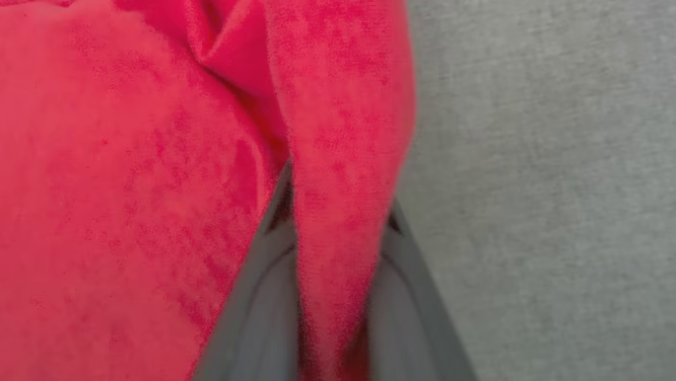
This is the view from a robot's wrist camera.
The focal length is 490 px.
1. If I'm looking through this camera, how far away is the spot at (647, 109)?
about 147 millimetres
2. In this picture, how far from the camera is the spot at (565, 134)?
about 149 millimetres
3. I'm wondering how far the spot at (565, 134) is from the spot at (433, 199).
about 45 millimetres
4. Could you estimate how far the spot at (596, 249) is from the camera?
about 150 millimetres
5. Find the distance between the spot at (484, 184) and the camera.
about 152 millimetres
